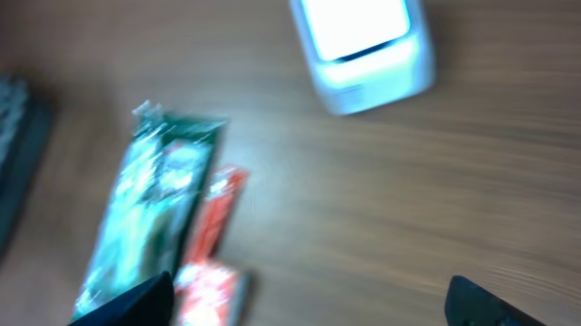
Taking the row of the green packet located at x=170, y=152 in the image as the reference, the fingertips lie below it.
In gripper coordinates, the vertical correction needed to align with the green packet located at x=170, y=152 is 7.2 cm down.
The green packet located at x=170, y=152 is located 36.7 cm from the end effector's fingertips.
